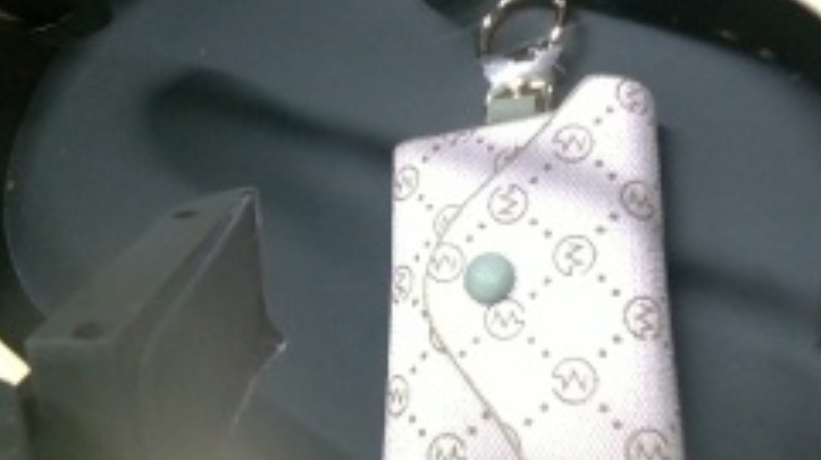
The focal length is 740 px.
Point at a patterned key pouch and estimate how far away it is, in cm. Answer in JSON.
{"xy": [539, 373], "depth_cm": 14.0}
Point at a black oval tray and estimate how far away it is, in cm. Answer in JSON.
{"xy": [66, 199], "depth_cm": 24.5}
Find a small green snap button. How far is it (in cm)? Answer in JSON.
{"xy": [495, 277], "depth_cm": 14.7}
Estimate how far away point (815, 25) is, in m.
0.15
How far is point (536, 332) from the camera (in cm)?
14.3
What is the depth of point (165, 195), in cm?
22.9
